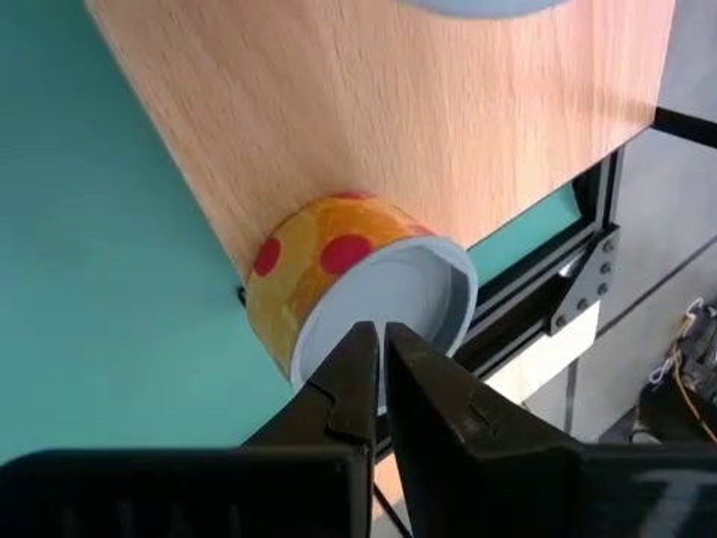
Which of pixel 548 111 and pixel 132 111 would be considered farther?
pixel 548 111

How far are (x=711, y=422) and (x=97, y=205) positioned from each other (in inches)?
163.25

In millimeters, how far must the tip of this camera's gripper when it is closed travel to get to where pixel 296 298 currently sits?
31

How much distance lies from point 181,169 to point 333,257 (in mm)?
44

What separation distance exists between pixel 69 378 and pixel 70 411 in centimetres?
1.6

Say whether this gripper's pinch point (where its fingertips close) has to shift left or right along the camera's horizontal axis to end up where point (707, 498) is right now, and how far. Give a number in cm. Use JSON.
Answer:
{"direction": "right", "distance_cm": 1.8}

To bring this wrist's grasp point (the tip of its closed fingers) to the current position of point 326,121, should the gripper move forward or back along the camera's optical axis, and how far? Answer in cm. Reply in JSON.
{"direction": "forward", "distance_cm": 2.4}

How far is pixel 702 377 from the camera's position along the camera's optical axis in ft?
11.393

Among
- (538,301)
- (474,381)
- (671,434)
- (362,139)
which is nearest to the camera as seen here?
(474,381)

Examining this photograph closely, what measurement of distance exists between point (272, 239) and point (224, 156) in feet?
0.095

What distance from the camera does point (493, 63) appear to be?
0.511ft

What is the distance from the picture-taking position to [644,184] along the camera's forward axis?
2.091 meters

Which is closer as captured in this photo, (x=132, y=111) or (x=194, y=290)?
(x=132, y=111)

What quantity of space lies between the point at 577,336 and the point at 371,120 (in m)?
0.323

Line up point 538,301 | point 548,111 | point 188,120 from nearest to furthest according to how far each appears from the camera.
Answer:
point 188,120 → point 548,111 → point 538,301

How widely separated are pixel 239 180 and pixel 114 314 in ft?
0.267

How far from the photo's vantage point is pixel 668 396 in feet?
11.270

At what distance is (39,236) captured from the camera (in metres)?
0.146

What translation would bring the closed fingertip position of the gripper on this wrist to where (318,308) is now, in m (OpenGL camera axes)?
(-0.017, 0.008, -0.012)

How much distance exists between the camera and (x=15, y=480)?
0.111 ft

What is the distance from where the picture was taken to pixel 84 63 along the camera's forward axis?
5.17 inches

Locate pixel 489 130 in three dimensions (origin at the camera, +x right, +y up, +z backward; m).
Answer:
(0.045, 0.048, -0.170)

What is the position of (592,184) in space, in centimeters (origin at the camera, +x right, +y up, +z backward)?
(13.4, 4.9, -28.3)

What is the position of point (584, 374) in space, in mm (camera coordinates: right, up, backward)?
(1262, -588, -2752)

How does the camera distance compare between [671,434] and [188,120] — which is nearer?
[188,120]

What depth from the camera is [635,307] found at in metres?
2.678

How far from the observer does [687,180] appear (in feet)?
7.490
